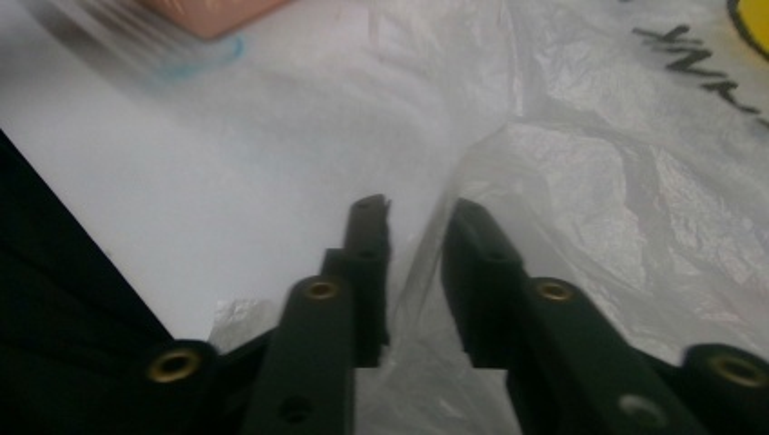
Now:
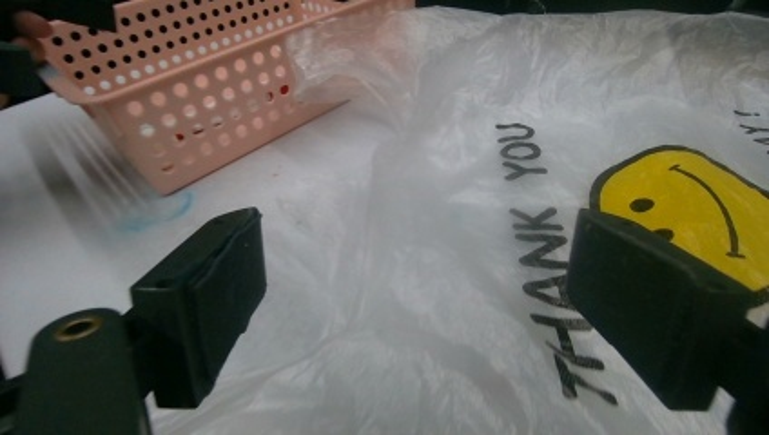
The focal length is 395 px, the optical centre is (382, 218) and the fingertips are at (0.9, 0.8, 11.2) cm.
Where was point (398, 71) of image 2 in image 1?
out of view
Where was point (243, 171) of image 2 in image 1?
[298, 13]
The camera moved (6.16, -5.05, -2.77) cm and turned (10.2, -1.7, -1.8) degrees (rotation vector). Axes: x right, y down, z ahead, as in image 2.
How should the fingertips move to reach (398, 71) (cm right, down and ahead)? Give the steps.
Same point in image 1: out of view, so can't triangulate
Estimated depth ~ 33.6 cm
Right of the camera = (x - centre x) * depth / focal length = (398 - 382) * 33.6 / 395 = 1.4 cm
Down from the camera = (y - centre y) * depth / focal length = (71 - 218) * 33.6 / 395 = -12.5 cm
From the fingertips = (right, down, depth) - fingertips = (1.4, -12.5, 33.6) - (0.9, 0.8, 11.2) = (0.5, -13.3, 22.4) cm
If I closed now, would that point be between the fingertips? no
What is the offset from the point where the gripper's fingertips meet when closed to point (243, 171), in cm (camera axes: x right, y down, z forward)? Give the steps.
Same point in image 1: (298, 13)
Lens distortion: small
Without the rotation = (298, 13) rotated by (-10.2, 1.7, 1.8) degrees = (321, 94)
Shift in x = 321 - 243 = 78 px
Pixels from centre = 321 - 382 = -61 px
Depth = (focal length * move right - pixels from centre * move ahead) / shift = (395 * 6.16 - (-61) * (-2.77)) / 78 = (2433.2 - 168.97) / 78 = 2264.23 / 78 = 29.0 cm
Right of the camera = (x - centre x) * depth / focal length = (243 - 382) * 29.0 / 395 = -10.2 cm
Down from the camera = (y - centre y) * depth / focal length = (171 - 218) * 29.0 / 395 = -3.5 cm
From the fingertips = (right, down, depth) - fingertips = (-10.2, -3.5, 29.0) - (0.9, 0.8, 11.2) = (-11.1, -4.3, 17.8) cm
If I closed now, would that point be between the fingertips? no
